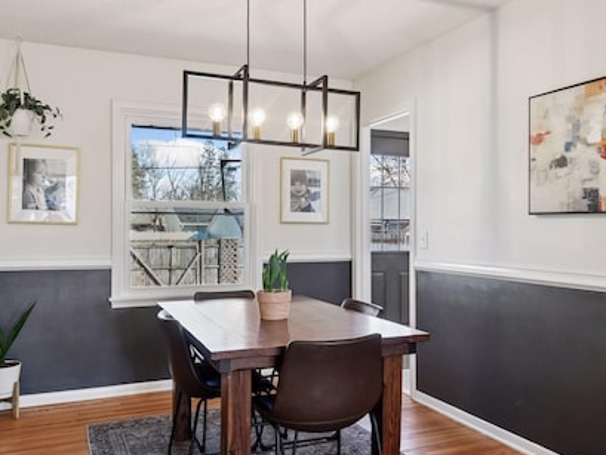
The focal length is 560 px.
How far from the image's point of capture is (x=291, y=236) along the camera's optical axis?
469 centimetres

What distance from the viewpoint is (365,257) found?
4775 millimetres

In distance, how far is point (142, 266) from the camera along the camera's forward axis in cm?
426

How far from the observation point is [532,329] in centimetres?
298

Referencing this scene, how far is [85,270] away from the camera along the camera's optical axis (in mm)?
4020

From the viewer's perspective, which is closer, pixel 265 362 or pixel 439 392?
pixel 265 362

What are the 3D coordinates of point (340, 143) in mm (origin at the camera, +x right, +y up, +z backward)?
(328, 744, -4905)

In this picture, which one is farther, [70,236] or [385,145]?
[385,145]

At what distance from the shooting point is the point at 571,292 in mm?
2757

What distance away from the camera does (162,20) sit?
3489 millimetres

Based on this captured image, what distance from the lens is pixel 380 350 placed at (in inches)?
83.7

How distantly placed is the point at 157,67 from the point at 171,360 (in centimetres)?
249

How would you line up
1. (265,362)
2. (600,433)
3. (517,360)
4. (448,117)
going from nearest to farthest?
(265,362) < (600,433) < (517,360) < (448,117)

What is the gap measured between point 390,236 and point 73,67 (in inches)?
128

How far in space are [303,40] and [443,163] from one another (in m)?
1.29

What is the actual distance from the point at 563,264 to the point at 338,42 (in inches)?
84.4

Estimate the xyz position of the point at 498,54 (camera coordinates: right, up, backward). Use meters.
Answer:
(1.16, 1.02, -3.29)

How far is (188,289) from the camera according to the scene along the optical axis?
173 inches

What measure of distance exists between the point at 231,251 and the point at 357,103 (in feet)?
6.66

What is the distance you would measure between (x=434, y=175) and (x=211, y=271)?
75.4 inches

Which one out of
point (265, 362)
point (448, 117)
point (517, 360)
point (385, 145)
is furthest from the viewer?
point (385, 145)

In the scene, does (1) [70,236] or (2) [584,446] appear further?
(1) [70,236]

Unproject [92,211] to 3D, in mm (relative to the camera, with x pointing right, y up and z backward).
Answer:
(-1530, 118, -4055)
